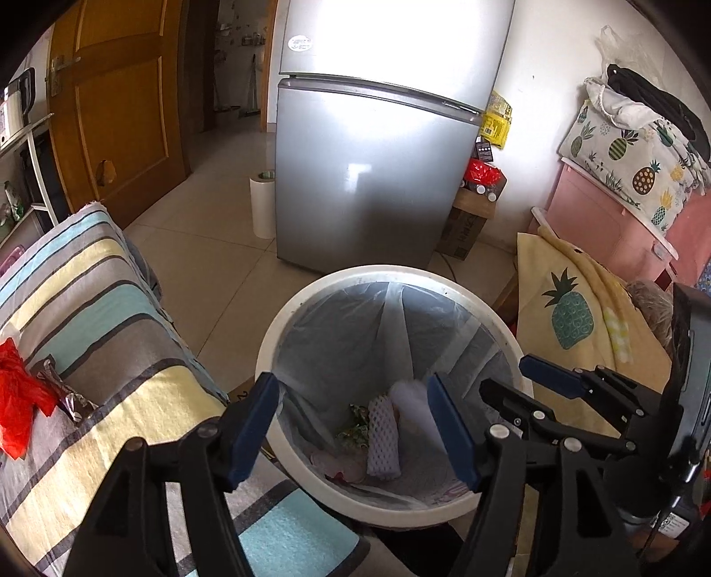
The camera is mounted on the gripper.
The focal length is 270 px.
the surface at (344, 213) depth estimate (mm) = 710
the surface at (443, 404) observed depth (mm) = 95
depth at the surface at (418, 104) (mm) = 453
